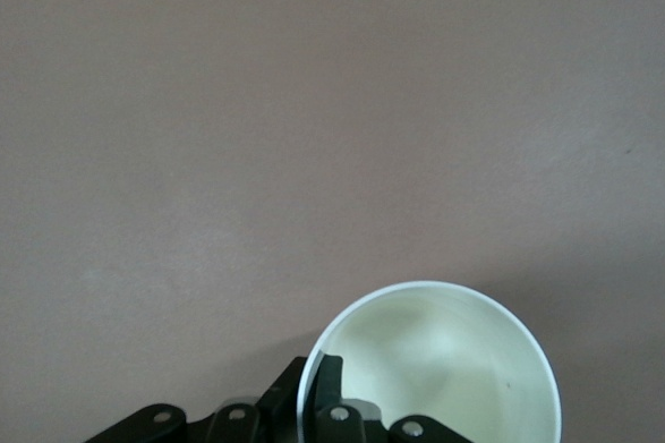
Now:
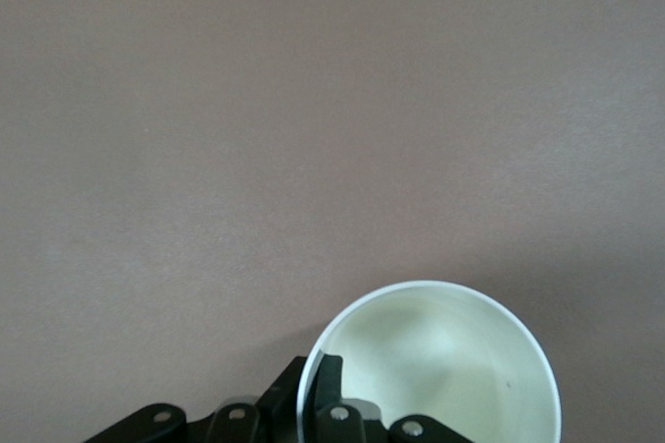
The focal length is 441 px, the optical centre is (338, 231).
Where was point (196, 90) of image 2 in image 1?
[210, 138]
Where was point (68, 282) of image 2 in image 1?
[105, 302]
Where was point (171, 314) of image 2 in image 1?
[192, 327]
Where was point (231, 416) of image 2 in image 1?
on the gripper
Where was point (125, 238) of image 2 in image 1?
[152, 264]
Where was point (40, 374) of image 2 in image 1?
[83, 379]
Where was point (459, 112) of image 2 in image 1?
[429, 156]
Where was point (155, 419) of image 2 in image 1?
on the gripper
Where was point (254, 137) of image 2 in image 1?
[259, 178]
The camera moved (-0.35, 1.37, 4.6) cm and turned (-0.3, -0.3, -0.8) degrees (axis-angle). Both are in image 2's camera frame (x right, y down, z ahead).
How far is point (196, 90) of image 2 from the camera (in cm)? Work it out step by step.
Same point in image 1: (210, 138)
Lens distortion: small
Corrected for the turn = (210, 138) rotated by (0.3, 0.3, 0.8) degrees = (214, 134)
Disparity in y = 134 - 90 = 44 px
Pixels from centre = 134 - 231 = -97 px
Depth = (focal length * move down - pixels from centre * move ahead) / disparity = (441 * 1.37 - (-97) * 4.6) / 44 = (604.17 - (-446.2)) / 44 = 1050.37 / 44 = 23.9 cm
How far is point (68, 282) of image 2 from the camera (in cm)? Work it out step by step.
Same point in image 1: (105, 302)
Lens distortion: small
Corrected for the turn = (105, 302) rotated by (0.3, 0.3, 0.8) degrees = (107, 296)
Disparity in x = 107 - 68 = 39 px
Pixels from centre = 107 - 338 = -231 px
Depth = (focal length * move right - pixels from centre * move ahead) / disparity = (441 * (-0.35) - (-231) * 4.6) / 39 = (-154.35 - (-1062.6)) / 39 = 908.25 / 39 = 23.3 cm
